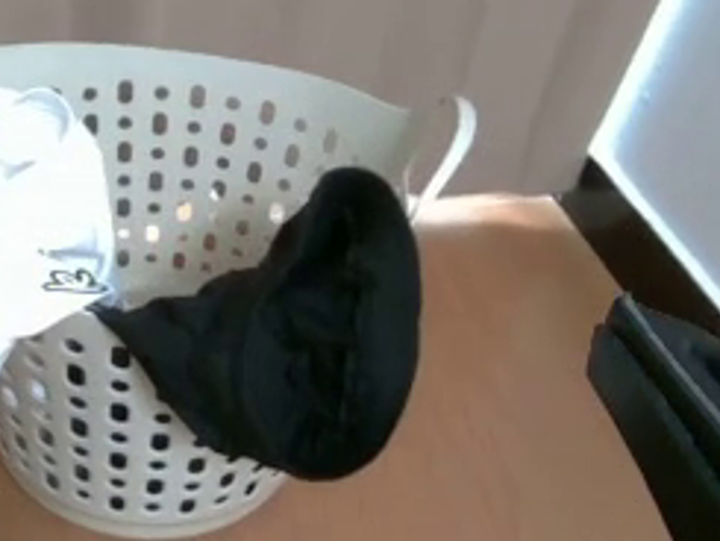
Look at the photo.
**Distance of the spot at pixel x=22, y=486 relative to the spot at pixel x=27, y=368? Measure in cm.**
24.0 cm

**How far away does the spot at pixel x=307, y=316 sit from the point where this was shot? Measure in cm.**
65.1 cm

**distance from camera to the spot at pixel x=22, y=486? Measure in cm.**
90.7 cm

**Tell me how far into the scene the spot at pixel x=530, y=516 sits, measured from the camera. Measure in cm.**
102.7 cm

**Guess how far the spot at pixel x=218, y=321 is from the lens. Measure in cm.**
61.9 cm

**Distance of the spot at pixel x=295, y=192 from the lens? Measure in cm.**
99.7 cm

